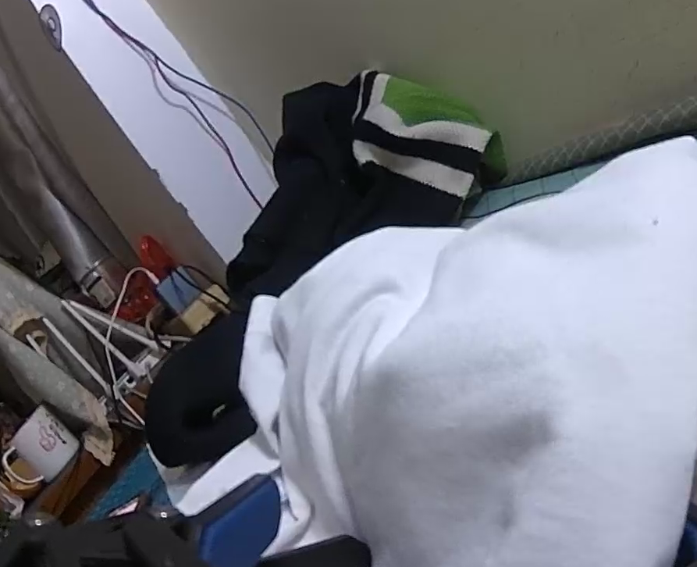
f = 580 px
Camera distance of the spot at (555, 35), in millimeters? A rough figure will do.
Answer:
393
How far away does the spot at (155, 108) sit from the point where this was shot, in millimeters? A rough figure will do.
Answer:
774
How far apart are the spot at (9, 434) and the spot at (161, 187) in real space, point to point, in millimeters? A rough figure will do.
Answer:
478
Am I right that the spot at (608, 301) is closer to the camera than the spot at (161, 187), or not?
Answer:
yes
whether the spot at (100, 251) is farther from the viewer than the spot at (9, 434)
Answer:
yes
